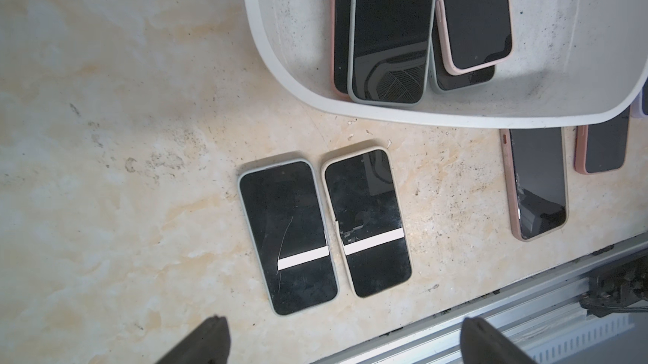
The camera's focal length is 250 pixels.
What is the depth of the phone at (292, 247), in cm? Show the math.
True size ≈ 14.5 cm
Edge pixels: (272, 165), (308, 307)
Apparent size = √((308 - 272)² + (307 - 165)²) = 146 px
Distance = focal length × true size / apparent size = 250 × 14.5 / 146 = 24.8 cm
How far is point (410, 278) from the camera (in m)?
0.296
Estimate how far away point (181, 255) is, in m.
0.241
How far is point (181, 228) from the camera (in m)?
0.237
